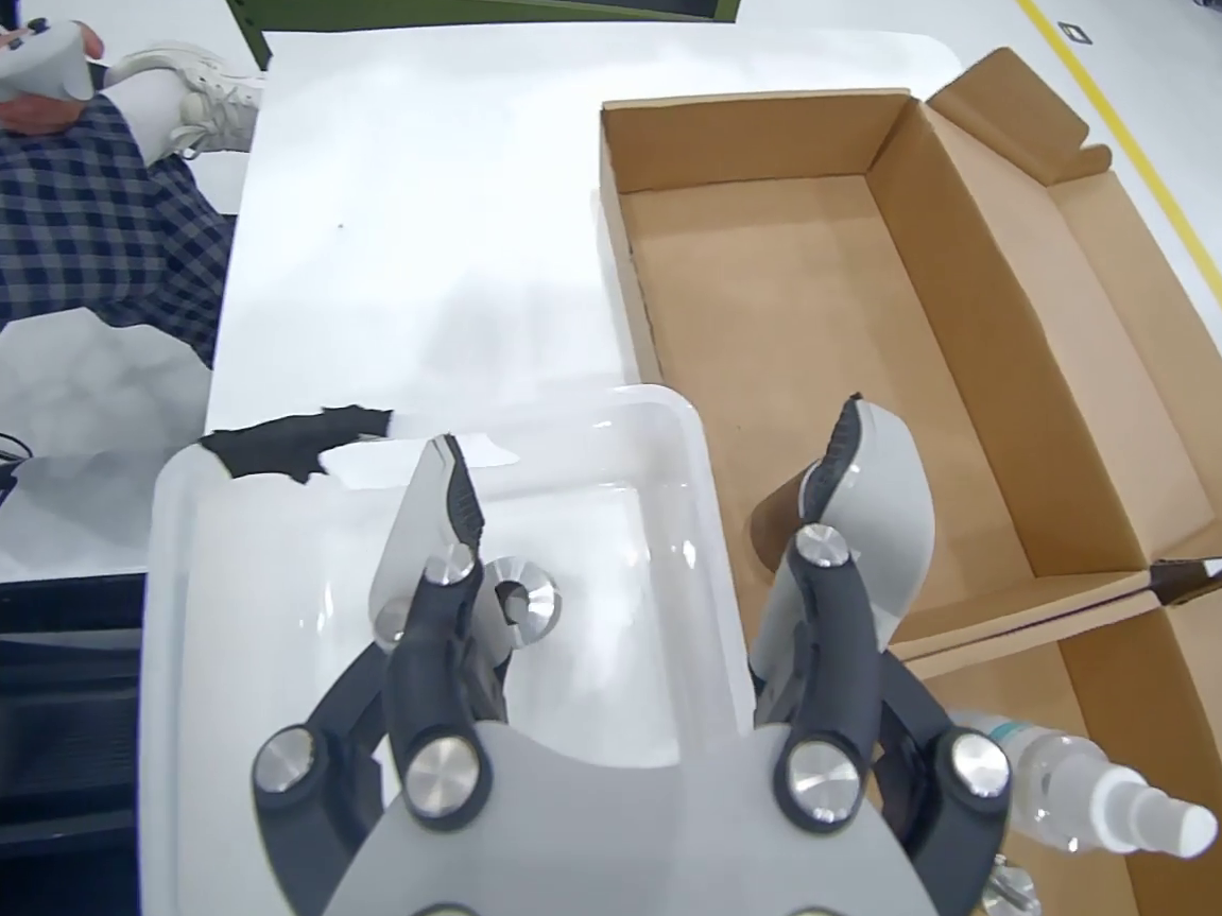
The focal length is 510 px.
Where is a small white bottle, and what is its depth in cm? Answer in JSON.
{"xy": [1077, 801], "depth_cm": 14.8}
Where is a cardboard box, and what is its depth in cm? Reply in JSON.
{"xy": [963, 264], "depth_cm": 30.5}
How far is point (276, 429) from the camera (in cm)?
17.8
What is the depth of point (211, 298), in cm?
46.0
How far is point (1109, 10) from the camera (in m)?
1.846
